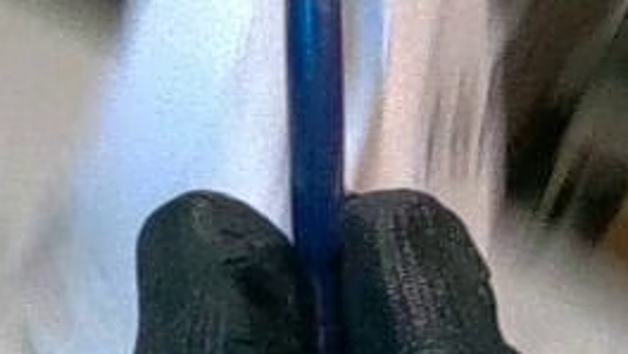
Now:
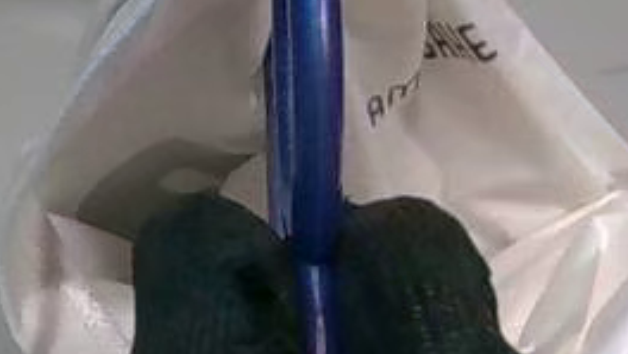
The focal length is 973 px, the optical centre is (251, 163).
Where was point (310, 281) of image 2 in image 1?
on the gripper
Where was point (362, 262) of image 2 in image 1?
on the gripper
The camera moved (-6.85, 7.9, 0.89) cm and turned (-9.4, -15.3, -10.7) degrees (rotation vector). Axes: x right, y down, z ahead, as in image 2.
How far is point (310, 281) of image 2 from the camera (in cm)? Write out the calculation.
Match in image 1: it moves with the camera, so can't triangulate
Estimated depth ≈ 8.4 cm
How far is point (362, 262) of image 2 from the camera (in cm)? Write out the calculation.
Match in image 1: it moves with the camera, so can't triangulate
Estimated depth ≈ 8.0 cm
